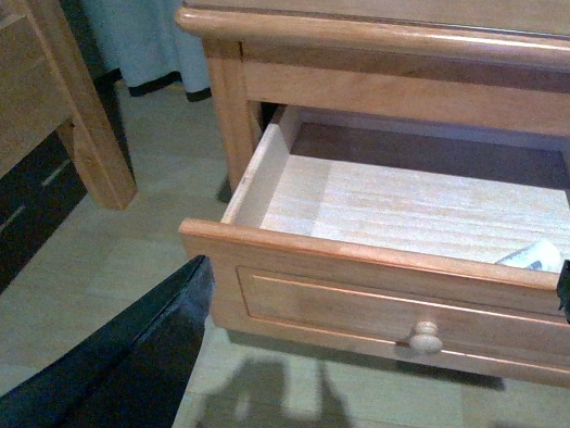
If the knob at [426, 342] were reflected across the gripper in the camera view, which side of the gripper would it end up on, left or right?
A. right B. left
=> B.
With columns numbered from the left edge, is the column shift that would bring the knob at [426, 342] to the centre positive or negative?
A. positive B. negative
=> B.
